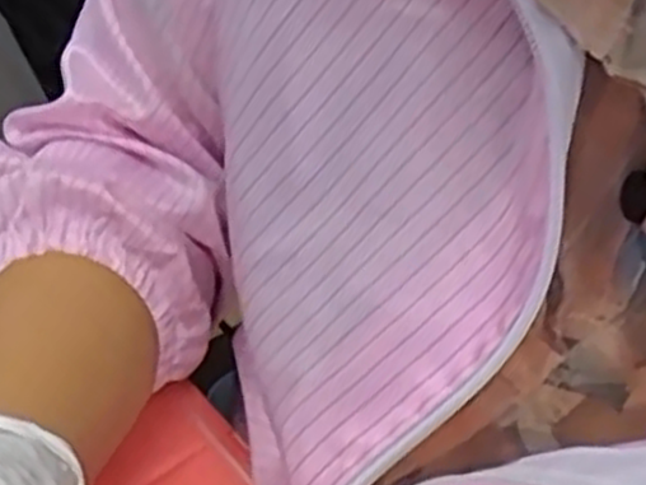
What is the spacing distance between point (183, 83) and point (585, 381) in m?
0.170

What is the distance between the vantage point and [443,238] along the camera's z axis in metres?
0.241

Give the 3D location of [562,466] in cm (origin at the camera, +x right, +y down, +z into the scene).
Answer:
(4.6, 4.3, 18.7)

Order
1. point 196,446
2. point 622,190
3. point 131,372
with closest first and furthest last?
point 622,190 < point 131,372 < point 196,446

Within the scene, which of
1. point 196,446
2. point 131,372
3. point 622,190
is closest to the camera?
point 622,190

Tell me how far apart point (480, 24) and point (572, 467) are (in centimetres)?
10.9

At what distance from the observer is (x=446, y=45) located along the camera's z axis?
0.240m

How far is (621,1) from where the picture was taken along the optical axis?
0.626 ft

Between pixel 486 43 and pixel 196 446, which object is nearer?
pixel 486 43

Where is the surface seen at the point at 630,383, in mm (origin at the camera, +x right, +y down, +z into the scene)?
(74, 34, 237)

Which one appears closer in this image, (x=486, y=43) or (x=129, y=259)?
(x=486, y=43)

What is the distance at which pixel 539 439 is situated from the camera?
24.4 centimetres

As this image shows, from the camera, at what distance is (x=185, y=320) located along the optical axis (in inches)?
13.07

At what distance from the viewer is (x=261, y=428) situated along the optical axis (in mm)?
328

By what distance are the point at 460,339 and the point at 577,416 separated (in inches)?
1.45

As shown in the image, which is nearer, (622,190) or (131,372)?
(622,190)

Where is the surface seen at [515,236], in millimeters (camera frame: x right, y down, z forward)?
(45, -1, 230)

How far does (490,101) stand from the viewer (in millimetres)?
237

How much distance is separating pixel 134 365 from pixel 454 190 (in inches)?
5.16

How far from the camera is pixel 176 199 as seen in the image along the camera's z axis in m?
0.336

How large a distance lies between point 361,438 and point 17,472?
3.49 inches

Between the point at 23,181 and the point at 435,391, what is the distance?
0.166 meters

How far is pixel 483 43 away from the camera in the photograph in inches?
9.32
